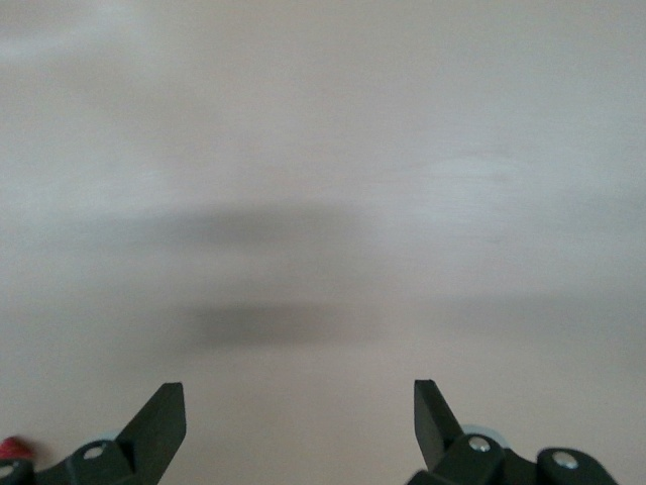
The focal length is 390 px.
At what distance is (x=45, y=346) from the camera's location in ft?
1.124

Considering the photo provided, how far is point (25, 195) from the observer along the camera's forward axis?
0.330 metres

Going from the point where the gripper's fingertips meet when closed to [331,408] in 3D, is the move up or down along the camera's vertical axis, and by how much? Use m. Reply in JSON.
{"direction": "down", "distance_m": 0.080}

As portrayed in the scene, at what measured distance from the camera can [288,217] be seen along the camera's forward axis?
1.041ft

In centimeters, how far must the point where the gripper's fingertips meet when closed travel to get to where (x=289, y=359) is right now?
17.1

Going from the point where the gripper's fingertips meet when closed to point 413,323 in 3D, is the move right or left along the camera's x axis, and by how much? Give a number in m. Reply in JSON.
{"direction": "right", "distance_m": 0.083}

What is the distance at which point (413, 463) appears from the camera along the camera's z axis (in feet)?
1.088

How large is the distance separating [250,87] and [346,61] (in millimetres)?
78

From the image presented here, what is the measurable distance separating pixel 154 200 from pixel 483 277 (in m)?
0.276

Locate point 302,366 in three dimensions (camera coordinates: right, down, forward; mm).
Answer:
(-20, 103, 330)

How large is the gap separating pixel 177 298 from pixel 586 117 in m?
0.358

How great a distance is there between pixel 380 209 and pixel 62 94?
278mm

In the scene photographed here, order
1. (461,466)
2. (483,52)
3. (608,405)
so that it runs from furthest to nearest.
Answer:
1. (608,405)
2. (483,52)
3. (461,466)

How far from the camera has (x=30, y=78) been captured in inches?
12.59

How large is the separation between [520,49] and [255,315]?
0.969 ft

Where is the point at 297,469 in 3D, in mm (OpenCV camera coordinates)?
(-25, 197, 339)

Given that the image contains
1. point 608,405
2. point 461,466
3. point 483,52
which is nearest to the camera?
point 461,466

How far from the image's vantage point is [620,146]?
0.973 feet

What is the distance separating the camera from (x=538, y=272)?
310 millimetres

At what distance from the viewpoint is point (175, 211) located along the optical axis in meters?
0.323

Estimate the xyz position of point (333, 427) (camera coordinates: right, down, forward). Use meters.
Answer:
(0.007, 0.157, 0.333)

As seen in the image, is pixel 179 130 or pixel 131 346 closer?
pixel 179 130

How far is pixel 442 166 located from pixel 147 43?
25.5cm

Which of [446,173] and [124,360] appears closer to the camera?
[446,173]

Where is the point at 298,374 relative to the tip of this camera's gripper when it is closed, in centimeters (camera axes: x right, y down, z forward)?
(-1.2, 5.1, 16.7)

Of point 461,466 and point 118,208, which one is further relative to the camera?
point 118,208

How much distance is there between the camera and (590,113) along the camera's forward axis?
0.296 m
